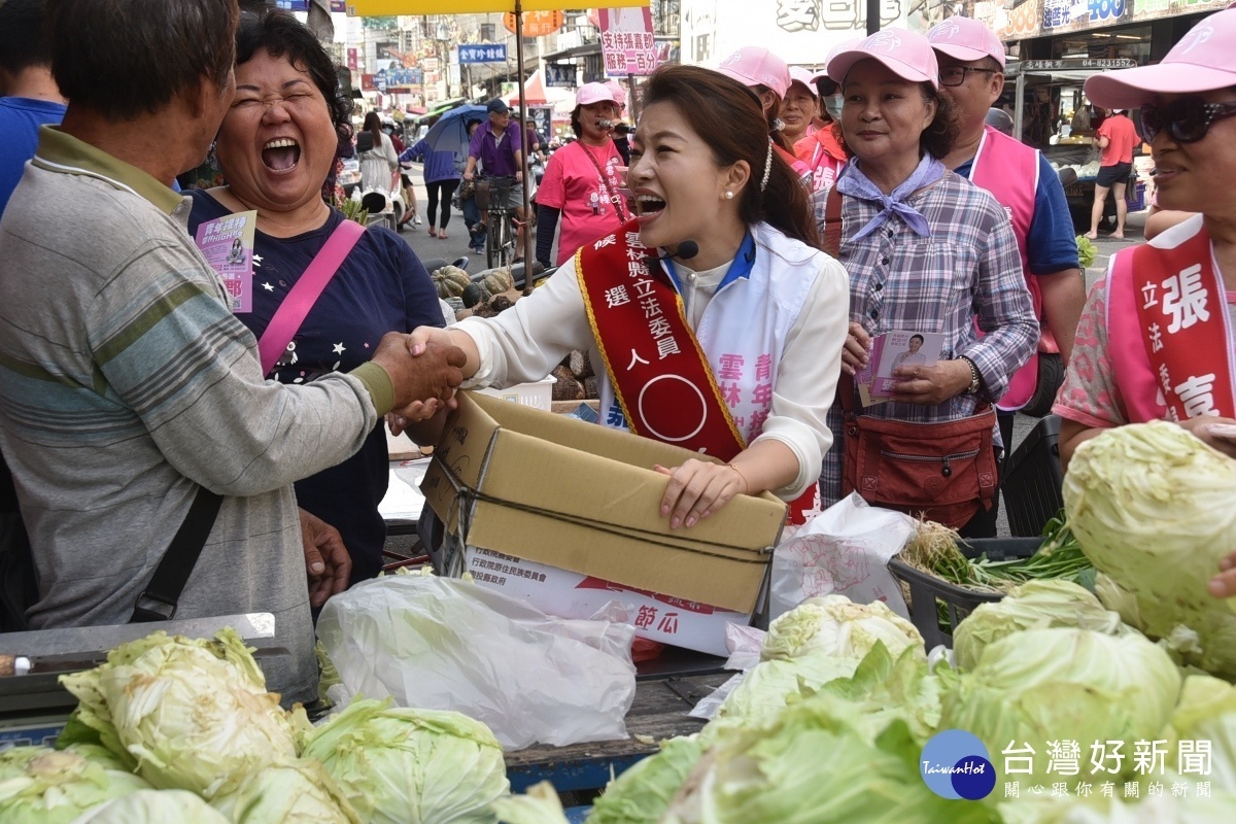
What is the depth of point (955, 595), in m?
2.35
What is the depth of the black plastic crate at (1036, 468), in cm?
331.8
